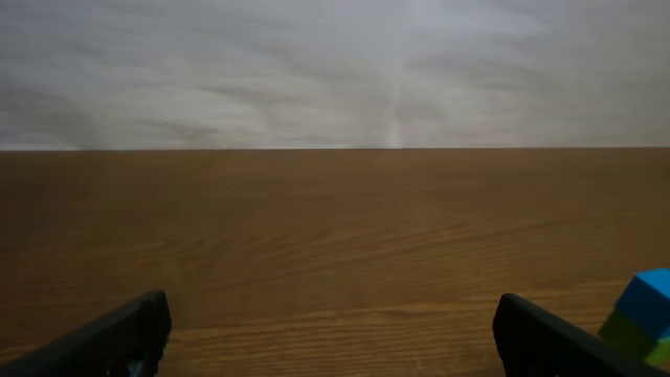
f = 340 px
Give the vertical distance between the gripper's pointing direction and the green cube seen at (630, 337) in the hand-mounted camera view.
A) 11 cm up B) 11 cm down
B)
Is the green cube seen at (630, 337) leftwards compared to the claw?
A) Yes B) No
B)
